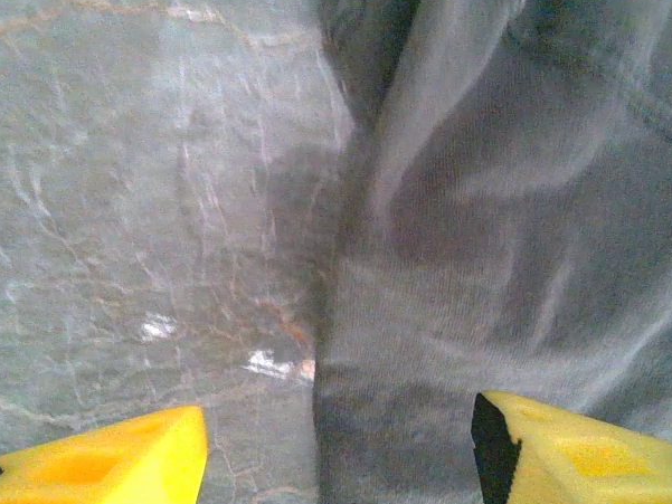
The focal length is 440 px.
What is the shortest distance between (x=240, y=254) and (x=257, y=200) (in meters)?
0.017

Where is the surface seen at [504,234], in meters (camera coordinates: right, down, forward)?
(0.052, -0.006, 0.137)

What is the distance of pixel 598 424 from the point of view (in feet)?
0.245

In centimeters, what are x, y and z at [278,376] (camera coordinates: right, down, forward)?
(-1.8, 3.9, 13.8)

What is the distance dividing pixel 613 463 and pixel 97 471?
0.084 meters

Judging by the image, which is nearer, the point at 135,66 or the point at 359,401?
the point at 135,66

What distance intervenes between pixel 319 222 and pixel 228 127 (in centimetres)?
3.8

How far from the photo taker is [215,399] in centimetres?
13.8

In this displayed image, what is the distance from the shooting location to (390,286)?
0.136 m

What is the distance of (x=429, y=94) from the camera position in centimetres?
12.6

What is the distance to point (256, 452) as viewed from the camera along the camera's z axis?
0.142 m

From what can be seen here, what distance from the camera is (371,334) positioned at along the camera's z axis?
0.138m

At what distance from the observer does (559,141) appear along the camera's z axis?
0.134 meters

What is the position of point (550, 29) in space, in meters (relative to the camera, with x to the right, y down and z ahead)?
(0.063, -0.065, 0.128)

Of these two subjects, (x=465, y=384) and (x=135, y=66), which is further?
(x=465, y=384)

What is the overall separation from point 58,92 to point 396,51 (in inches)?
3.71

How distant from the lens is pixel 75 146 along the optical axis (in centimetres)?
12.3

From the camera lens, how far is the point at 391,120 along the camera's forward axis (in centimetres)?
12.5

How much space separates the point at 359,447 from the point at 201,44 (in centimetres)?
13.2
